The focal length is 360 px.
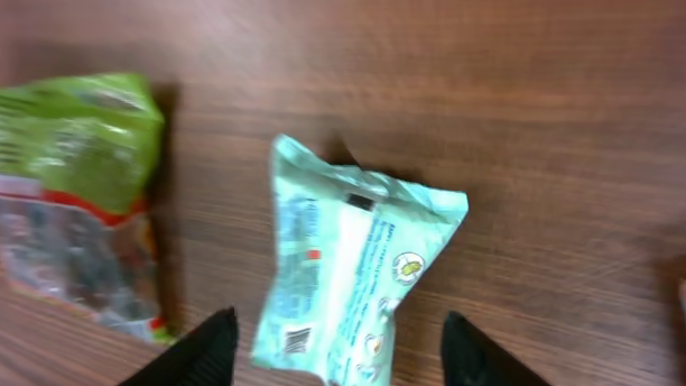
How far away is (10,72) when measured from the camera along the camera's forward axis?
0.230 meters

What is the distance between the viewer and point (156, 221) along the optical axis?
0.223m

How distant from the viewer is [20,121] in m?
0.207

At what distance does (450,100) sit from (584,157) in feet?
0.181

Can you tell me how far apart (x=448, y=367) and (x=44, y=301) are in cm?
33.9

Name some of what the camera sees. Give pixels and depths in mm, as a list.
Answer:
- packet (359, 257): 145 mm

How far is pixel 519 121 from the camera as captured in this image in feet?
0.469

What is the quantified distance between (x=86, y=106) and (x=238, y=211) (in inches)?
3.95

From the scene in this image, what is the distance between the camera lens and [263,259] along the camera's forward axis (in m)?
0.203

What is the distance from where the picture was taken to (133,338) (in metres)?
0.262

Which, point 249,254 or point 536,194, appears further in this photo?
point 249,254

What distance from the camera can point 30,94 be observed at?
0.200 meters

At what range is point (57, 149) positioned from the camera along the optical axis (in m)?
0.205

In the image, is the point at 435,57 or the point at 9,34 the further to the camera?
the point at 9,34

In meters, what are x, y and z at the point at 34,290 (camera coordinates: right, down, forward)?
(-0.207, 0.065, 0.239)

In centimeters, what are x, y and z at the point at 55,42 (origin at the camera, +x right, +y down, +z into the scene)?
(-17.0, -8.9, 21.1)

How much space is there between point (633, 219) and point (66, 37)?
0.298 m

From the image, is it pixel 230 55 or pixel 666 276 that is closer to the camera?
pixel 666 276
